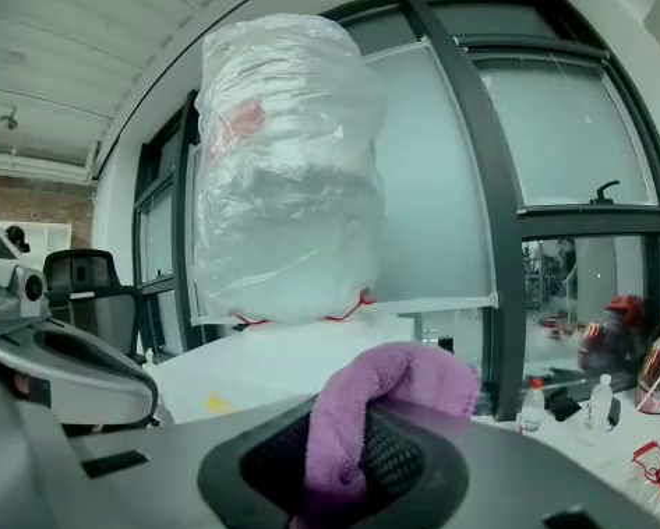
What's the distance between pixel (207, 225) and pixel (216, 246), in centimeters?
3.2 centimeters
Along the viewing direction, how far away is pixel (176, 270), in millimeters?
1187 millimeters
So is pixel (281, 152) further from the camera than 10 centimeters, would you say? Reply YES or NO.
YES
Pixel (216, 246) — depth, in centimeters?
20.8 centimeters
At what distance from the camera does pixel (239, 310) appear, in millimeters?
229 millimeters
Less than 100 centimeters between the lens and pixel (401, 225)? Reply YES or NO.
YES
